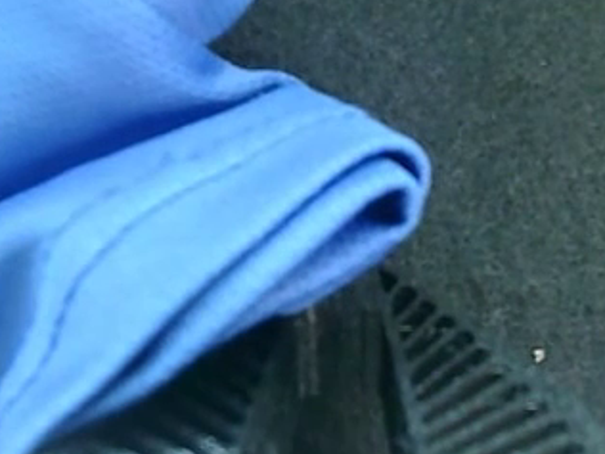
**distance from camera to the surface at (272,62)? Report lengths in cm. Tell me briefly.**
I'd estimate 14.3 cm.

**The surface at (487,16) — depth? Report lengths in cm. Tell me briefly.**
Estimated at 13.7 cm.

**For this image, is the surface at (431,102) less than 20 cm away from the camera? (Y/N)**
Y.

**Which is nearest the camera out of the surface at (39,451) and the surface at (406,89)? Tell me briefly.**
The surface at (39,451) is nearer.

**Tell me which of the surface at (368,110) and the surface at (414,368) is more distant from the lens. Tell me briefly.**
The surface at (368,110) is more distant.

